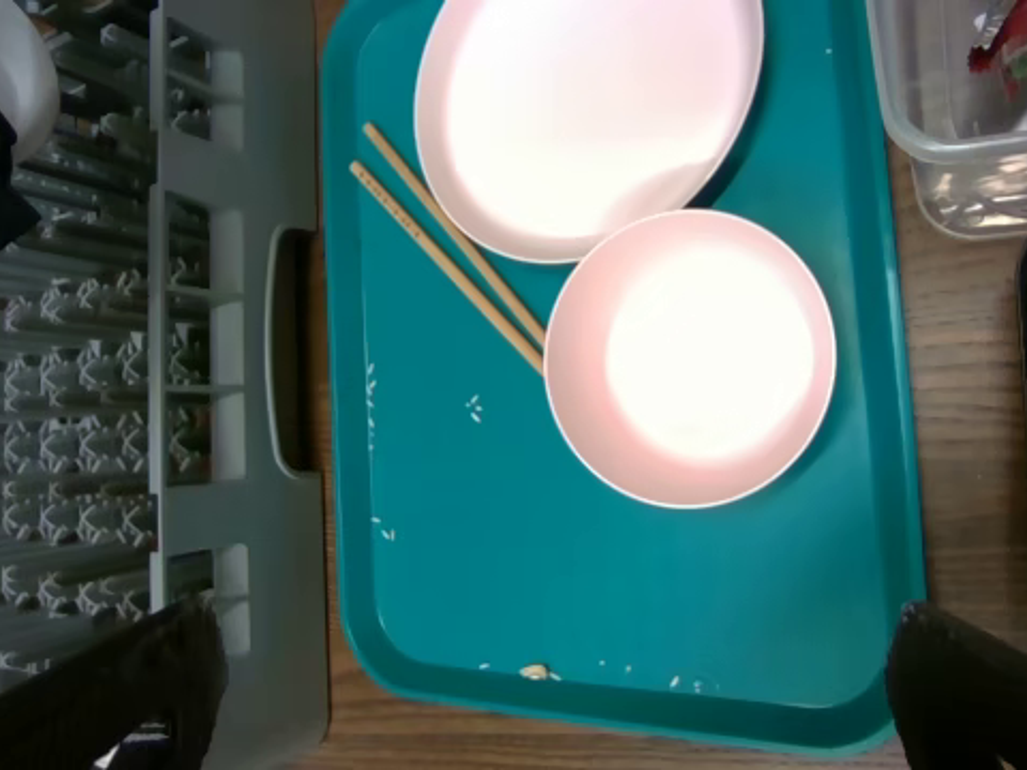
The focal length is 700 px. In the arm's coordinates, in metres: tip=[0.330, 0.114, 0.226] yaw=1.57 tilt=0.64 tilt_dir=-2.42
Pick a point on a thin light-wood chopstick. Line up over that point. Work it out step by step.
Thin light-wood chopstick: pixel (360, 172)
Where the gripper would land: (789, 482)
Gap right in the picture ~ -0.245 m
Gap up in the picture ~ 0.173 m
Picture right, in the arm's axes = (cos(yaw), sin(yaw)) = (cos(1.57), sin(1.57)) = (0.001, 1.000)
Picture up, in the arm's axes = (-sin(yaw), cos(yaw)) = (-1.000, 0.001)
Move = gap right * picture right + gap up * picture up = -0.245 * (0.001, 1.000) + 0.173 * (-1.000, 0.001) = (-0.173, -0.245) m
Target = tip + move = (0.330, 0.114) + (-0.173, -0.245) = (0.157, -0.131) m
Length of the move = sqrt((-0.173)**2 + (-0.245)**2) = 0.300 m
Lined up before moving (within 0.02 m)? 0.300 >= 0.02, so no
